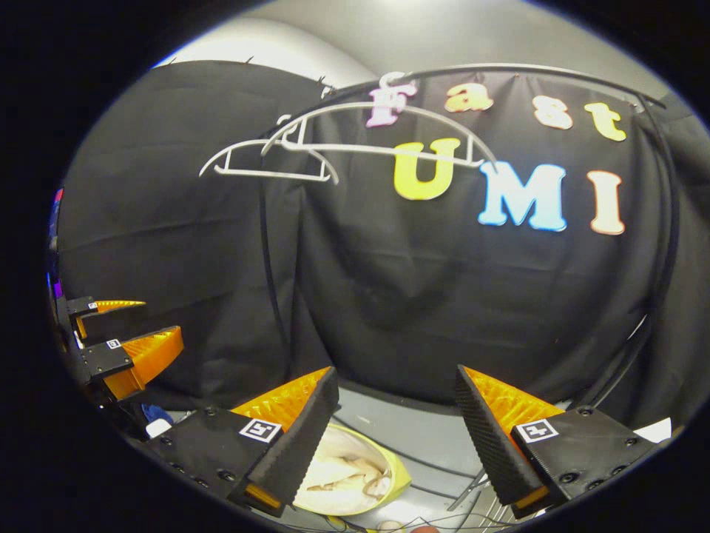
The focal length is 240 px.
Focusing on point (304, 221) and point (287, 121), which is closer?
point (287, 121)

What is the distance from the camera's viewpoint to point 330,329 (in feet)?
3.848

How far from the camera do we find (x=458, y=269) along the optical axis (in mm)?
868

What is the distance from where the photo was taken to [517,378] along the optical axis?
0.752m

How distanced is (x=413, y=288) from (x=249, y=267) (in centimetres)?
76.5

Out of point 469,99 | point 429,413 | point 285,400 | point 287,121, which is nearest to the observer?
point 285,400

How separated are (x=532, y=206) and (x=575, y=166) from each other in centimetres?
29.6

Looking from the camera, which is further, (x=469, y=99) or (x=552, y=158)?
(x=469, y=99)

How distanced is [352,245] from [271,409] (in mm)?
1012

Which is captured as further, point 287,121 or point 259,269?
point 259,269

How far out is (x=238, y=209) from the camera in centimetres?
98.1

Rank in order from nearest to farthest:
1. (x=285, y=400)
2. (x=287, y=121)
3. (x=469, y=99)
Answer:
(x=285, y=400)
(x=287, y=121)
(x=469, y=99)

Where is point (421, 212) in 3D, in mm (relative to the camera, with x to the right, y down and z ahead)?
(268, -252, 921)

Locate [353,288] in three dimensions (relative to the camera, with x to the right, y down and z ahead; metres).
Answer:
(-0.007, 0.116, 1.110)

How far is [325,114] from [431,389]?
5.793ft

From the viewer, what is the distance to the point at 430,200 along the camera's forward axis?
0.898 metres

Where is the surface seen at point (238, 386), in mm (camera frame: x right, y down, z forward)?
(-656, 696, 1010)

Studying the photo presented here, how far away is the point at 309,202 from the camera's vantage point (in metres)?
1.157

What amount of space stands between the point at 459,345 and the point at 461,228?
558 mm

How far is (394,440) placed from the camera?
764 millimetres

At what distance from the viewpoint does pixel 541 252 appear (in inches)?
26.92

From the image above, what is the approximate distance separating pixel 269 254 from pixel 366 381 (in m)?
0.904

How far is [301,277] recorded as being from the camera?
1.198 m
